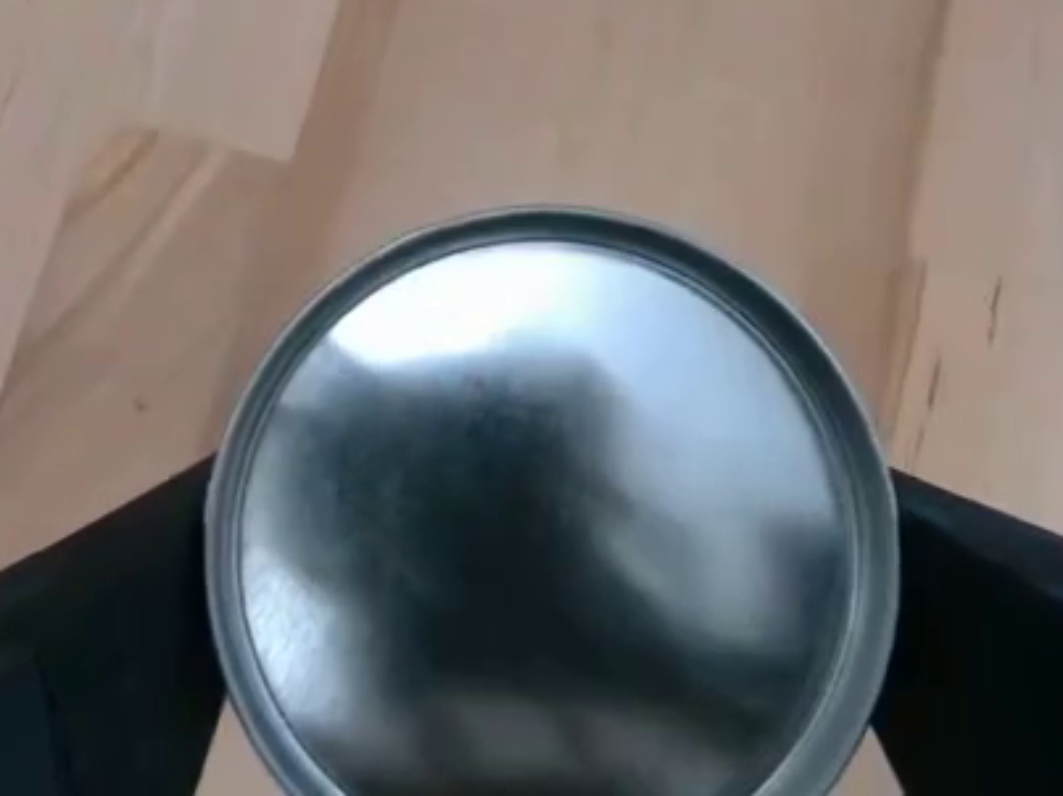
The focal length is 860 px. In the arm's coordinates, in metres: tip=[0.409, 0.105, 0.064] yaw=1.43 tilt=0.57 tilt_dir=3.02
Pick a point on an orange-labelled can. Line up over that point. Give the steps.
Orange-labelled can: pixel (549, 504)
Spot straight below the gripper: (543, 473)
Error right in the image ≈ -0.002 m
Error up in the image ≈ -0.004 m
Image right, in the arm's axes = (cos(yaw), sin(yaw)) = (cos(1.43), sin(1.43)) = (0.140, 0.990)
Image up, in the arm's axes = (-sin(yaw), cos(yaw)) = (-0.990, 0.140)
Move = error right * image right + error up * image up = -0.002 * (0.140, 0.990) + (-0.004) * (-0.990, 0.140) = (0.004, -0.003) m
New position = tip + move = (0.409, 0.105) + (0.004, -0.003) = (0.413, 0.102) m
Distance to move = sqrt(0.004^2 + (-0.003)^2) = 0.005 m
Lined up before moving (within 0.02 m)? 0.005 < 0.02, so yes
